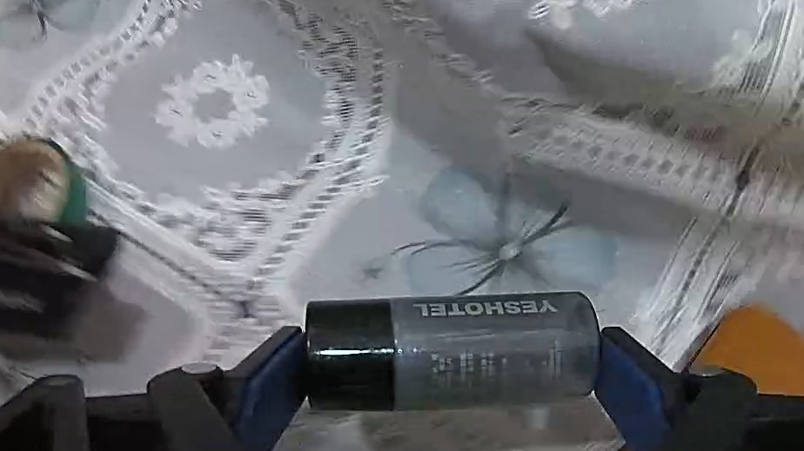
**Question:** In the real world, how wide is the small grey bottle @ (452, 353), in centimetres? No need to be exact. Answer in a sentence.
**Answer:** My estimate is 2 cm.

**Question:** how far between the tape roll @ (30, 183) and the small grey bottle @ (452, 353)
I need it in centimetres. No need to be exact. Tell me briefly.
**Answer:** Estimated: 17 cm.

**Question:** From the camera's point of view, is the small grey bottle @ (452, 353) or the tape roll @ (30, 183) farther away? Answer in a sentence.
**Answer:** That's the tape roll.

**Question:** So how long's the small grey bottle @ (452, 353), in centimetres? No need to be exact. Answer in a sentence.
**Answer:** It's about 6 cm long.

